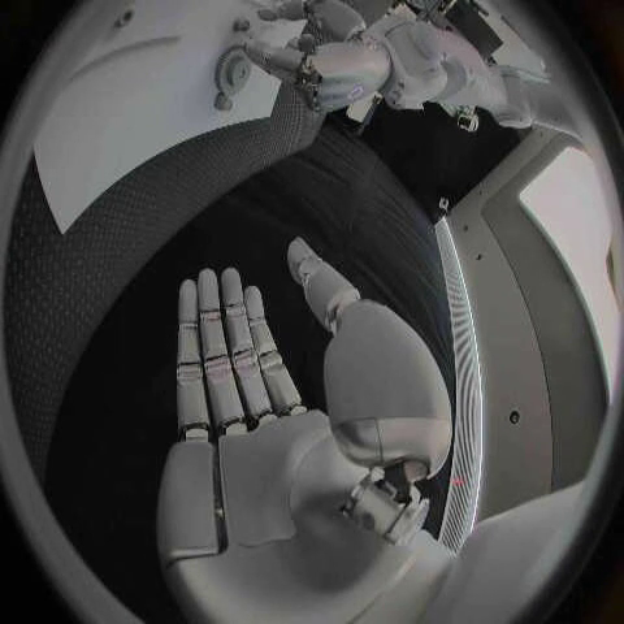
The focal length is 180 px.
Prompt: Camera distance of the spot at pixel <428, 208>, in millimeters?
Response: Somewhere near 2117 mm.

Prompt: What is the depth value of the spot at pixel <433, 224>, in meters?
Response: Close to 2.11 m.

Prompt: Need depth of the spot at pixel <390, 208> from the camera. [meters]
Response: 1.51 m from the camera.

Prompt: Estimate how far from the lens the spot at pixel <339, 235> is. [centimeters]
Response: 104 cm or so.

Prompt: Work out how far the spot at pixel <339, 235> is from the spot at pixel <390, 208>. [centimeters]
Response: My estimate is 90 cm.

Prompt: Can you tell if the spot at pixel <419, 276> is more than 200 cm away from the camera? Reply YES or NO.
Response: NO.

